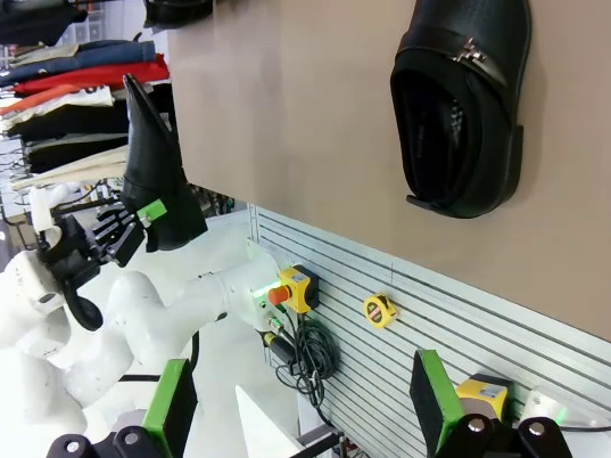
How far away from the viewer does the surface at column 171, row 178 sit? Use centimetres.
55.2
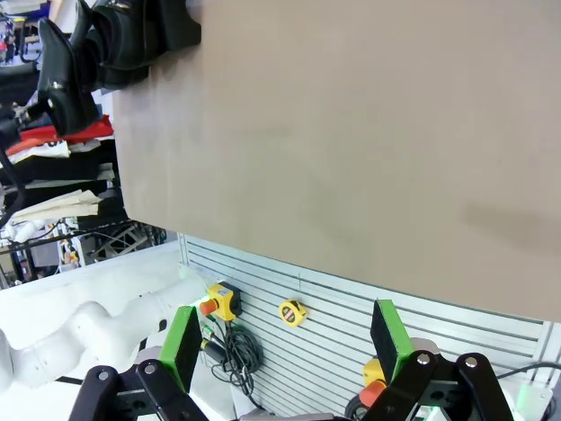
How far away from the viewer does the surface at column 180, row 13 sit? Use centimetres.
48.1
